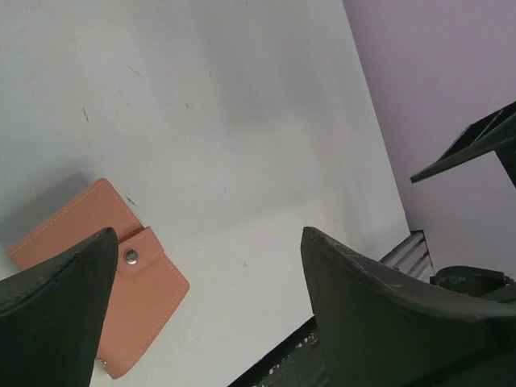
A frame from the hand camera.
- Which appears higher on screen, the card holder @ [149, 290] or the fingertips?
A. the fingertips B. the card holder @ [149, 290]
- A.
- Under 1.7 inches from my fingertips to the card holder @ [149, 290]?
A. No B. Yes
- A.
